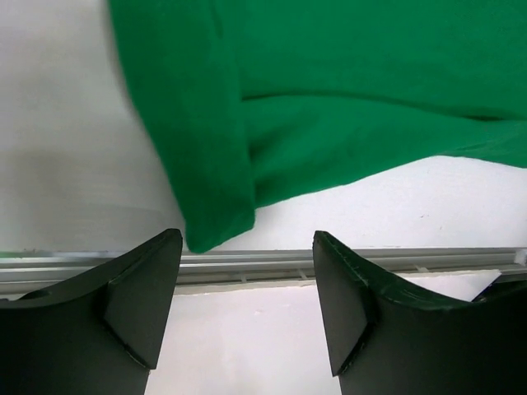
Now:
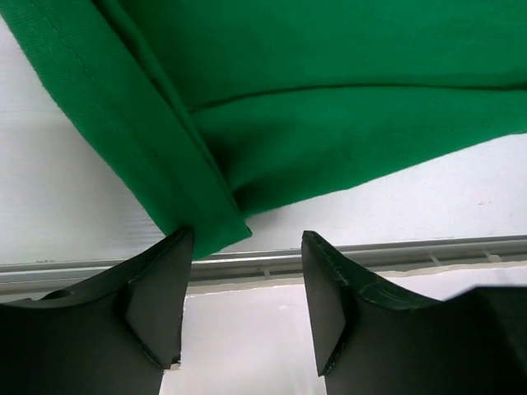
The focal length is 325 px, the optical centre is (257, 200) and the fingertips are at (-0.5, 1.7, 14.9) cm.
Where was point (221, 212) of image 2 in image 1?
[243, 199]
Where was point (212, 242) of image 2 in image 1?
[222, 231]
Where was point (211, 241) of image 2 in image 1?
[222, 230]
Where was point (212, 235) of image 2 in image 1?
[225, 224]
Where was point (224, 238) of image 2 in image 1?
[233, 228]
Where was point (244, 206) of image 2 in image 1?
[260, 196]
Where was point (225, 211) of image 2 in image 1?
[246, 199]
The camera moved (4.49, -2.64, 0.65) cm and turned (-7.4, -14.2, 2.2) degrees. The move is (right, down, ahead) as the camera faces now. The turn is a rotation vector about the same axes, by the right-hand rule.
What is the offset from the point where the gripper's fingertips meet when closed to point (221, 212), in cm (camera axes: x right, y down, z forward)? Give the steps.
Match in image 1: (243, 199)
Lens distortion: small
Corrected for the turn = (243, 199) rotated by (7.4, 14.2, -2.2) degrees = (324, 155)
Shift in x = 324 - 221 = 103 px
Pixels from centre = 324 - 257 = 67 px
Depth = (focal length · move right - pixels from centre · move ahead) / shift = (325 · 4.49 - 67 · 0.65) / 103 = (1459.25 - 43.55) / 103 = 1415.7 / 103 = 13.7 cm
Right of the camera = (x - centre x) · depth / focal length = (221 - 257) · 13.7 / 325 = -1.5 cm
Down from the camera = (y - centre y) · depth / focal length = (212 - 200) · 13.7 / 325 = 0.5 cm
From the fingertips = (right, down, depth) - fingertips = (-1.5, 0.5, 13.7) - (-0.5, 1.7, 14.9) = (-1.0, -1.2, -1.2) cm
Would closing now pinch that exact spot? maybe
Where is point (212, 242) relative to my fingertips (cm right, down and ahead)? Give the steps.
Match in image 1: (222, 231)
Lens distortion: small
Corrected for the turn = (222, 231) rotated by (7.4, 14.2, -2.2) degrees = (303, 189)
Shift in x = 303 - 212 = 91 px
Pixels from centre = 303 - 257 = 46 px
Depth = (focal length · move right - pixels from centre · move ahead) / shift = (325 · 4.49 - 46 · 0.65) / 91 = (1459.25 - 29.9) / 91 = 1429.35 / 91 = 15.7 cm
Right of the camera = (x - centre x) · depth / focal length = (212 - 257) · 15.7 / 325 = -2.2 cm
Down from the camera = (y - centre y) · depth / focal length = (242 - 200) · 15.7 / 325 = 2.0 cm
From the fingertips = (right, down, depth) - fingertips = (-2.2, 2.0, 15.7) - (-0.5, 1.7, 14.9) = (-1.7, 0.3, 0.8) cm
Would closing now pinch that exact spot? yes
